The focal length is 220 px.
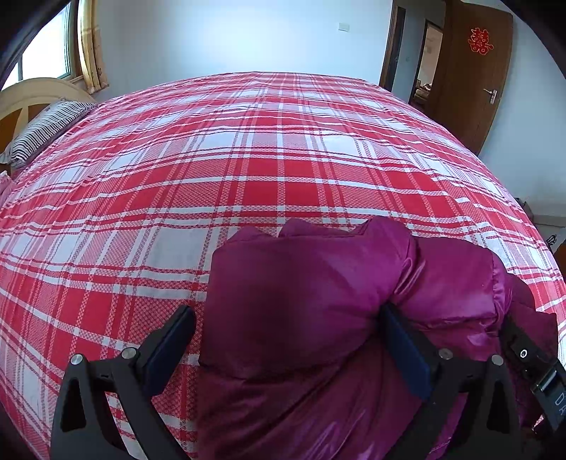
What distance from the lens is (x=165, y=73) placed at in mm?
1118

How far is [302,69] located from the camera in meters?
1.22

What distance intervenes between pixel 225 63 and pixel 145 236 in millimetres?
1616

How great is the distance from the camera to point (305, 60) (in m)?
1.18

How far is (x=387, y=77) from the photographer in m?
1.40

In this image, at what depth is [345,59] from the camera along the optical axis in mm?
1188

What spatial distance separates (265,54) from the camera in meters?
1.13

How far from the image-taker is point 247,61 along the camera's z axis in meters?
1.15

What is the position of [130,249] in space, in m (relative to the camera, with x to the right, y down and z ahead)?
(-0.127, 0.009, 0.147)

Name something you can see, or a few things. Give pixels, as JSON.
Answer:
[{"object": "cream headboard", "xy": [28, 95]}, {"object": "striped pillow", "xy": [42, 130]}, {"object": "brown door", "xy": [474, 67]}, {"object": "window", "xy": [46, 49]}]

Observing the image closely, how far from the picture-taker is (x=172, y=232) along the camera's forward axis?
161mm

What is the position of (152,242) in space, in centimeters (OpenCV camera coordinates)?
(-10.7, 0.3, 15.3)
